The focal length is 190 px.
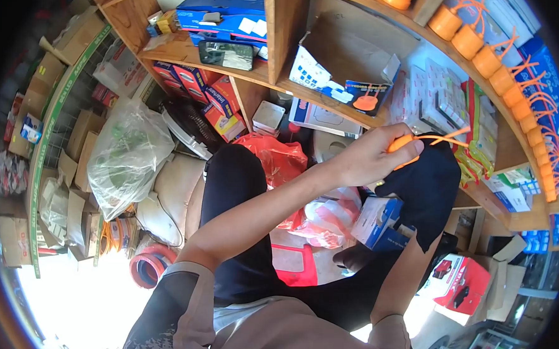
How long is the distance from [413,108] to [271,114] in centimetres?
61.0

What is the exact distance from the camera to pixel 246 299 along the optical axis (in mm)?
380

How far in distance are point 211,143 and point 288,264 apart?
2.467 feet

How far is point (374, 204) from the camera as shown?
690mm

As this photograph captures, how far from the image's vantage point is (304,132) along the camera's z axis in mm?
736

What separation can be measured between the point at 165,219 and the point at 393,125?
101.5 centimetres

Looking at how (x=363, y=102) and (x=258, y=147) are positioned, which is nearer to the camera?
(x=363, y=102)

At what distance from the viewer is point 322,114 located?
0.581 meters

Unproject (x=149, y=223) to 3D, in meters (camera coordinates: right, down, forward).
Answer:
(-0.737, 0.273, 0.889)

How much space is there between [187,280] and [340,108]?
46.3 centimetres

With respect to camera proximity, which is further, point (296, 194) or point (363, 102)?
point (363, 102)

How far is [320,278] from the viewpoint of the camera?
37.90 inches

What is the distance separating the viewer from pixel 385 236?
570mm

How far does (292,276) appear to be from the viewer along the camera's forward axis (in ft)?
1.926

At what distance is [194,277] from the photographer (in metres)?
0.210

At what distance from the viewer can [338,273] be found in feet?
3.161

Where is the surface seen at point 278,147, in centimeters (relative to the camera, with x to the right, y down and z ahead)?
(-0.2, -9.1, 65.3)

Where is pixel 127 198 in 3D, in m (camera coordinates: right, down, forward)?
(-0.676, 0.104, 0.656)

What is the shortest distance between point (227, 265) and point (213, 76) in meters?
0.684

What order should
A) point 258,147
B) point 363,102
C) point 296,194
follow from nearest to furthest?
point 296,194, point 363,102, point 258,147

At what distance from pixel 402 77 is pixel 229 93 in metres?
0.596

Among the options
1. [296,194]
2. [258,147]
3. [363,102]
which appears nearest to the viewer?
[296,194]
